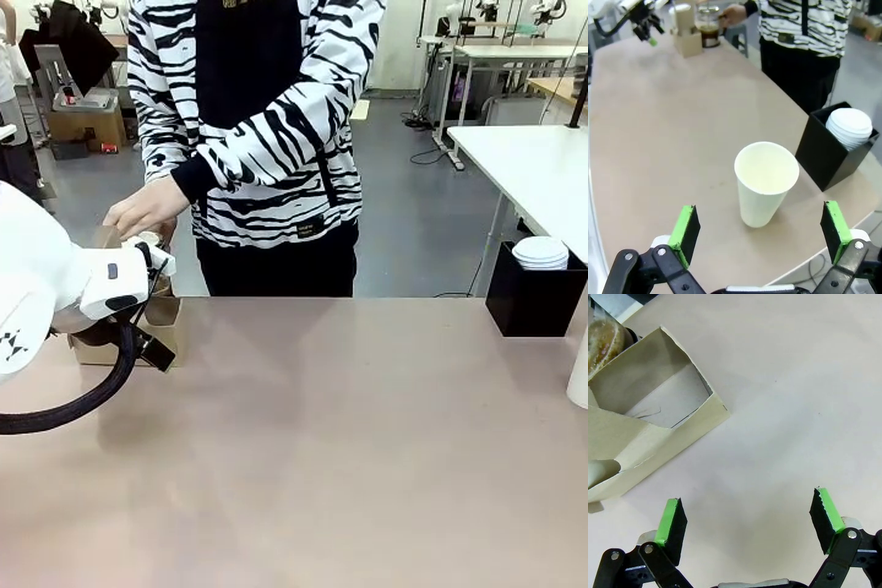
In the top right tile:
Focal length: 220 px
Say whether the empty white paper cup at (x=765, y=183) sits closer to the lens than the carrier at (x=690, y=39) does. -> Yes.
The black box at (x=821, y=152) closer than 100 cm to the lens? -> Yes.
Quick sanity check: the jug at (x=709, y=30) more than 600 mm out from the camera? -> Yes.
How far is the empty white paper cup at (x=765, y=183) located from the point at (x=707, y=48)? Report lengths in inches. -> Around 27.7 in, point to point.
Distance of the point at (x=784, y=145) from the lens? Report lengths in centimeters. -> Around 54.0 cm.
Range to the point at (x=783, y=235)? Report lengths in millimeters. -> About 396 mm from the camera.
